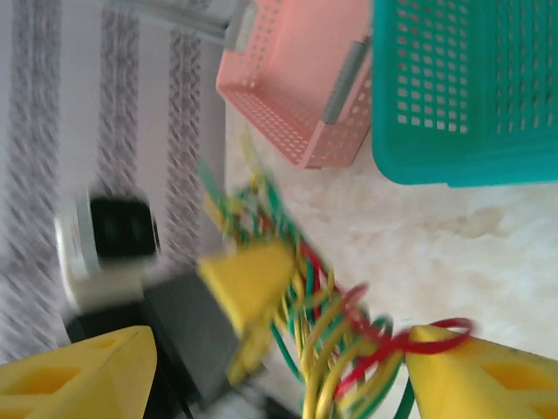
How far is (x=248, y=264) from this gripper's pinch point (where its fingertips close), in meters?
0.06

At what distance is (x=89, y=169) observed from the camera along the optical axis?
0.64 m

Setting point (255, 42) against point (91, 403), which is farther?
point (255, 42)

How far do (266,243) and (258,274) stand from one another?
1.5cm

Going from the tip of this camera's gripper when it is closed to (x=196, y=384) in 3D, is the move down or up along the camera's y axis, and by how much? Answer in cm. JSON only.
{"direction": "down", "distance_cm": 3.5}

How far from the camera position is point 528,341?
0.27 metres

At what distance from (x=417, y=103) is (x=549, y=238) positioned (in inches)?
5.73

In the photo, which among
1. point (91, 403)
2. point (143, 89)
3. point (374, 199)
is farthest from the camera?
point (143, 89)

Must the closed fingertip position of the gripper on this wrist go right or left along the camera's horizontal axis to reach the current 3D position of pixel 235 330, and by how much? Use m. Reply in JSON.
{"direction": "left", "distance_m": 0.018}

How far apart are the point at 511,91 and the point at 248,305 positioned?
28.7cm

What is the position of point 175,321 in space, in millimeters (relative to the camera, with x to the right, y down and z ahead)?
(-45, 47, 147)

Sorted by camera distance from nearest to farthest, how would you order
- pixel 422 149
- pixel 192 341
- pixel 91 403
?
1. pixel 91 403
2. pixel 192 341
3. pixel 422 149

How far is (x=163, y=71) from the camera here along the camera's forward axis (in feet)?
2.38

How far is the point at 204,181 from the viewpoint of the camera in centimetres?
77.0

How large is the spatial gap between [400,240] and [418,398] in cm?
30.0

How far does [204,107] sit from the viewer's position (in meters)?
0.78

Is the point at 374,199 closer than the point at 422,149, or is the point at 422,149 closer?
the point at 422,149

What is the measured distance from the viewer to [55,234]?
0.61 metres

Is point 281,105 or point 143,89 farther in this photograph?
point 143,89

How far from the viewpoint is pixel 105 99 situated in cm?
66.0

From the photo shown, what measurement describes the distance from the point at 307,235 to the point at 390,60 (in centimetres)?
28.4

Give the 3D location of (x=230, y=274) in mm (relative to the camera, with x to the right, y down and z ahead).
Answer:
(-20, 25, 143)

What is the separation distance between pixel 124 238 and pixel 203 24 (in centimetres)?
71.8

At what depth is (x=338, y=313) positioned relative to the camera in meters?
0.13

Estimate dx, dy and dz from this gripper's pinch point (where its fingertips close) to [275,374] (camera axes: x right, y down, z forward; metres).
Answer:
(-0.007, 0.229, 0.469)

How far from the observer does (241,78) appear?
579 millimetres

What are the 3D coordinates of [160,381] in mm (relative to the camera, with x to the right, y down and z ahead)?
(-53, 76, 153)
